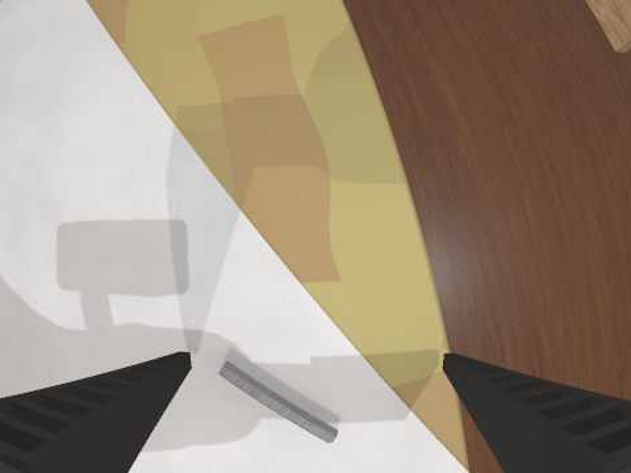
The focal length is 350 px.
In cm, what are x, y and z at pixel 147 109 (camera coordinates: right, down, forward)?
(-7.9, -5.9, 14.5)

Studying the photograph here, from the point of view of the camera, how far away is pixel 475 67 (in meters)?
0.848

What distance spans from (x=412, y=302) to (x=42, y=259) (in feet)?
0.576

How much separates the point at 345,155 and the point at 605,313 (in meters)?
1.098

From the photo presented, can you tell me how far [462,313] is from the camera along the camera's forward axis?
0.782 m

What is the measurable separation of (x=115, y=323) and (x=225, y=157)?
8.9 cm

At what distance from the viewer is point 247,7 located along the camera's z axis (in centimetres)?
15.1

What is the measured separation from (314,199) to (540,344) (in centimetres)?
92.5

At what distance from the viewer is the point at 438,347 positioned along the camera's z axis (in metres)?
0.136

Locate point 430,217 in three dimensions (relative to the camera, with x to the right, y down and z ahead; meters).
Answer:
(0.274, -0.045, 0.804)

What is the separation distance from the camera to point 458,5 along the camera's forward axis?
0.871m

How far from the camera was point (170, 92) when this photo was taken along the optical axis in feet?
0.480

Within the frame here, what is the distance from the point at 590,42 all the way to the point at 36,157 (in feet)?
5.039

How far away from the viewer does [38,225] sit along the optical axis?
0.456 feet

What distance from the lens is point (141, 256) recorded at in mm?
138

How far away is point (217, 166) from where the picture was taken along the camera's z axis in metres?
0.143

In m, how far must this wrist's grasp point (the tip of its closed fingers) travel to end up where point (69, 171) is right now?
0.148

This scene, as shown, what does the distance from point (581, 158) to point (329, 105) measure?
1061 millimetres

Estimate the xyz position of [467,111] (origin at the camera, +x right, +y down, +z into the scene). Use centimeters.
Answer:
(40.3, -33.5, 83.3)
